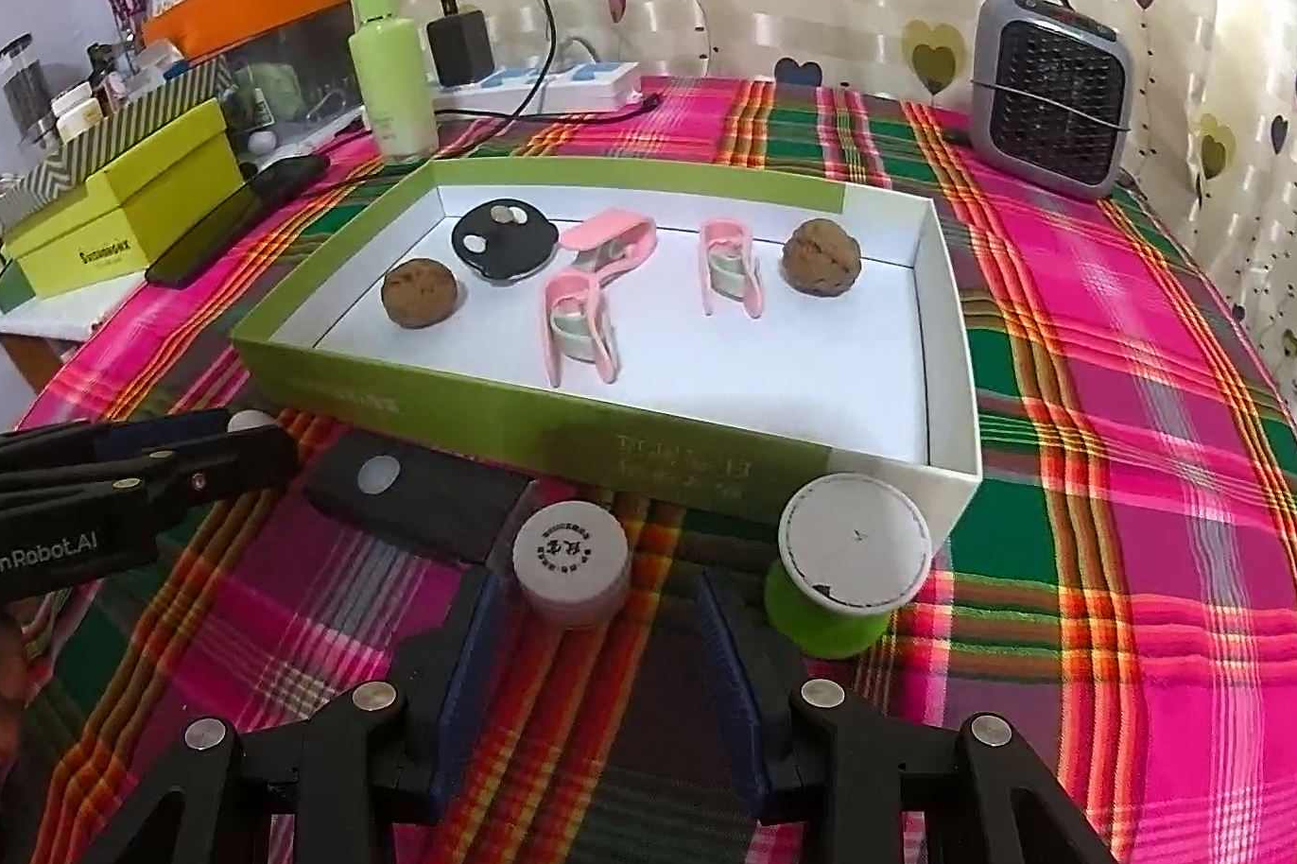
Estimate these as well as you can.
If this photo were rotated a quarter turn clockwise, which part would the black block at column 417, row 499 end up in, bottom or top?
top
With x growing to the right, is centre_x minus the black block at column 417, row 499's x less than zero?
no
